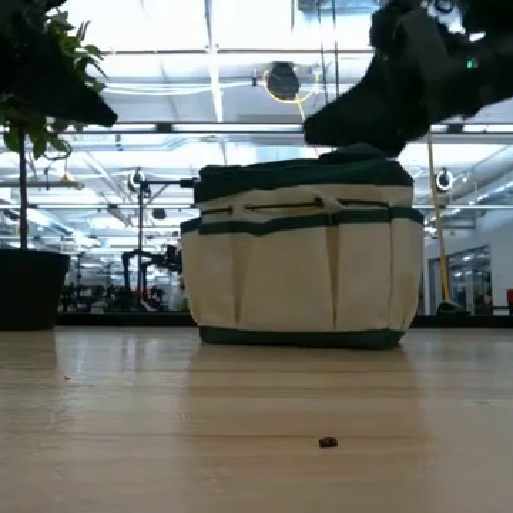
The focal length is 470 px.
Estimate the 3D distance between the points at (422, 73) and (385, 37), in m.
0.134
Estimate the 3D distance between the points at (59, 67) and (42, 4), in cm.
6.7
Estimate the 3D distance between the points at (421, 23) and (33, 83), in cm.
28.0
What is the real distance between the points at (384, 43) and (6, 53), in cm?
32.1
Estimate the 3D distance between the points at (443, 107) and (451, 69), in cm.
3.0
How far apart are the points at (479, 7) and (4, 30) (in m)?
0.366
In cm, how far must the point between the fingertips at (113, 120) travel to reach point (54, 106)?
4.7
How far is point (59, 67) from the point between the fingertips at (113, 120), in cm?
5.5
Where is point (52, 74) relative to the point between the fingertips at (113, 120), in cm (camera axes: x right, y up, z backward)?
-4.0, 2.7, 2.9
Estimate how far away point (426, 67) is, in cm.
31.0
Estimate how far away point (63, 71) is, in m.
0.357
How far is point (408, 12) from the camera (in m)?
0.314
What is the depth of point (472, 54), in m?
0.367
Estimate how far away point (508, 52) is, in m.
0.362
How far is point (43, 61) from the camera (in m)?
0.354
